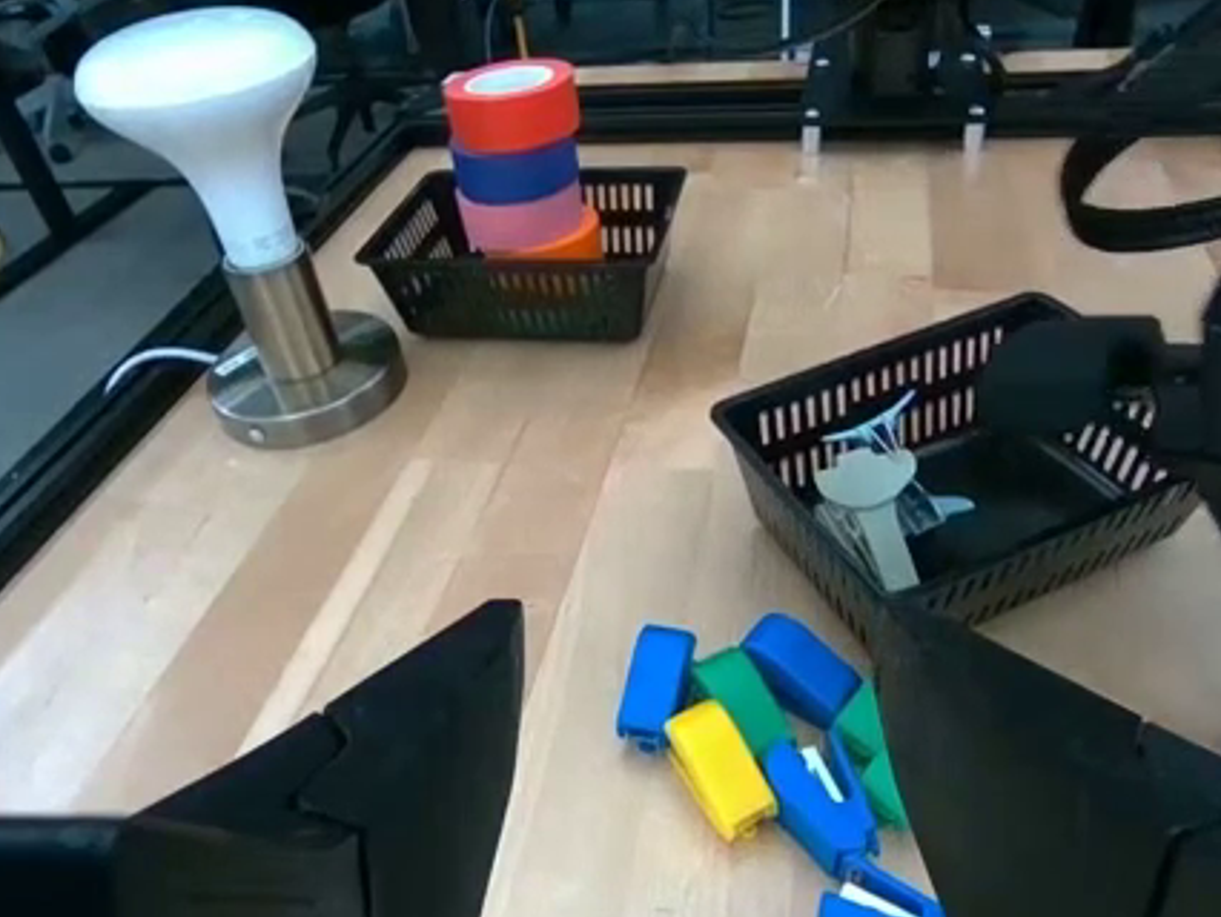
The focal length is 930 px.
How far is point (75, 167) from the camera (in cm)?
353.5
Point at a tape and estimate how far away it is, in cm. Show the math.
Position in the image: (508, 98)
Endpoints: (449, 114), (577, 98)
Apparent size = √((577 − 449)² + (114 − 98)²) = 129 px
Real size ≈ 6.1 cm
Depth = focal length × real size / apparent size = 930 × 6.1 / 129 = 44.0 cm
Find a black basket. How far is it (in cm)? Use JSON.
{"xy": [1107, 511], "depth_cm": 30.0}
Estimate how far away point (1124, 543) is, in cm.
32.6
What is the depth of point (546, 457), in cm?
42.8
